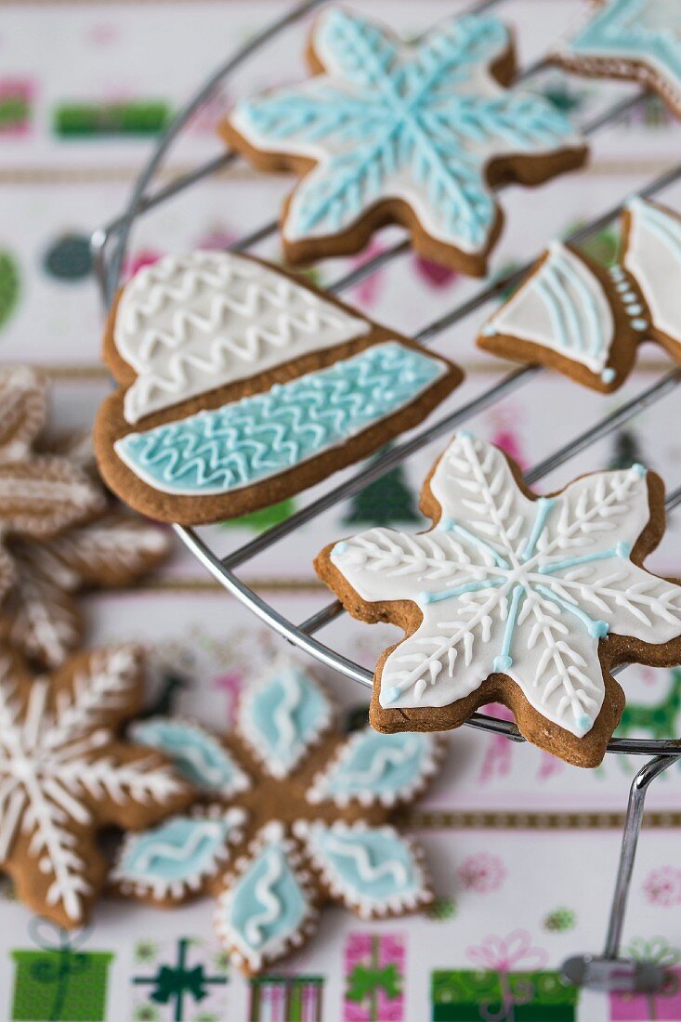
What is the depth value of the rack leg @ <609, 958>?
1. 0.444 meters
2. 0.719 meters

1.

Compute the depth difference, the spot at <255, 688> minus the spot at <218, 504>.
1. 0.023 meters
2. 0.072 meters
3. 0.041 meters
4. 0.128 meters

2.

How far from the camera would you say the gingerbread cookie @ <404, 139> is?
1. 0.452 meters
2. 0.247 meters

1.

depth of the spot at <491, 112>
1. 0.270 meters
2. 0.160 meters
3. 0.095 meters
4. 0.457 meters

4.

Give me the depth of the spot at <144, 635>.
1. 1.760 meters
2. 0.263 meters
3. 0.934 meters
4. 0.496 meters

4.

